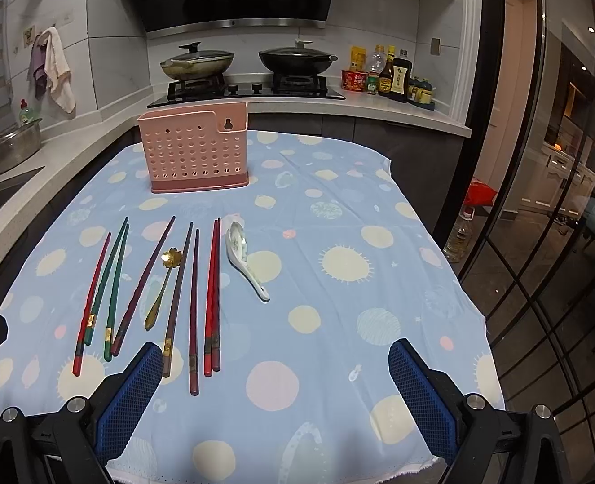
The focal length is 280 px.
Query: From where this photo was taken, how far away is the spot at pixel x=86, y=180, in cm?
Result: 55.9 centimetres
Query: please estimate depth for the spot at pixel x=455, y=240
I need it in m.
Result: 1.410 metres
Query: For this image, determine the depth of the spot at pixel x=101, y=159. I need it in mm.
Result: 625 millimetres
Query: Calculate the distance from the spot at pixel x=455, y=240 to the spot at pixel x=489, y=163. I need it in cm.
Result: 116.1 centimetres
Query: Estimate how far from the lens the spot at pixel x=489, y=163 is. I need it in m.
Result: 1.935 metres
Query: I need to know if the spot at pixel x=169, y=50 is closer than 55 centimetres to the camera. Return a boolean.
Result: false
